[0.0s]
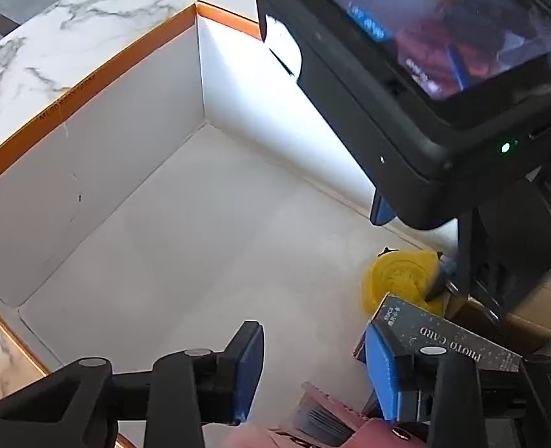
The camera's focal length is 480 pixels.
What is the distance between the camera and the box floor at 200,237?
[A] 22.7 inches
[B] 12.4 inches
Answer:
[B] 12.4 inches
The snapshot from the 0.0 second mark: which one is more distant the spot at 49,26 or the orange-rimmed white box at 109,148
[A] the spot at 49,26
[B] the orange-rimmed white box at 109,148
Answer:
[A] the spot at 49,26
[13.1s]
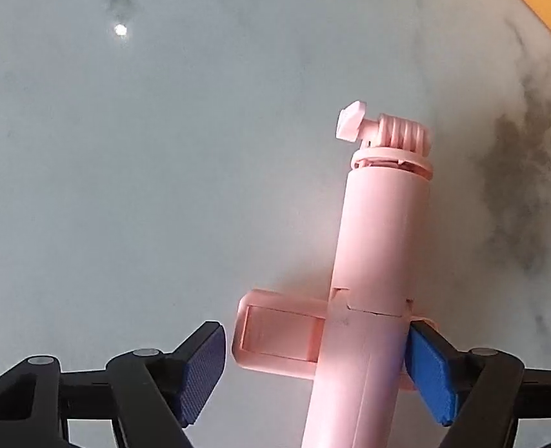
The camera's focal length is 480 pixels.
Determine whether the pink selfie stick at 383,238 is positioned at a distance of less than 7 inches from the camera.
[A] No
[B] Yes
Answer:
[B] Yes
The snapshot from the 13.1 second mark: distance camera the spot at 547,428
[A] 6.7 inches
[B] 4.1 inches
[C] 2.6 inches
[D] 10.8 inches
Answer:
[A] 6.7 inches
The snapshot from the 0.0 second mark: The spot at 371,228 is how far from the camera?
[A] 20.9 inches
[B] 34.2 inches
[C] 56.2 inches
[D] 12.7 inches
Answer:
[D] 12.7 inches
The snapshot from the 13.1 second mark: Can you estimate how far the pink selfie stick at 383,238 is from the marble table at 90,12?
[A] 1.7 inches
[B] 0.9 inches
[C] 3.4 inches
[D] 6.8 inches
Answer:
[D] 6.8 inches
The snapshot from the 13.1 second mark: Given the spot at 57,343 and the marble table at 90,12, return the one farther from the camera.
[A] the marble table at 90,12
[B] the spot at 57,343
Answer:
[A] the marble table at 90,12
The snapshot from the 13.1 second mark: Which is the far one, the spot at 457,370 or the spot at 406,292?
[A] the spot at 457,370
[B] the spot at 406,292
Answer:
[B] the spot at 406,292
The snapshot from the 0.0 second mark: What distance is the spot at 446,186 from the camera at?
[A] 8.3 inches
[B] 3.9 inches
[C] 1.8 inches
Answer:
[B] 3.9 inches
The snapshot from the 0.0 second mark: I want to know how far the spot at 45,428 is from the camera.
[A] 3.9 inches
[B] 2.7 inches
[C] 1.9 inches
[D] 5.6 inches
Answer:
[B] 2.7 inches
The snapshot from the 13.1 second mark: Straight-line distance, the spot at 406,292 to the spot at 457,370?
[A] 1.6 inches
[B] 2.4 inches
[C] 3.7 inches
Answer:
[A] 1.6 inches
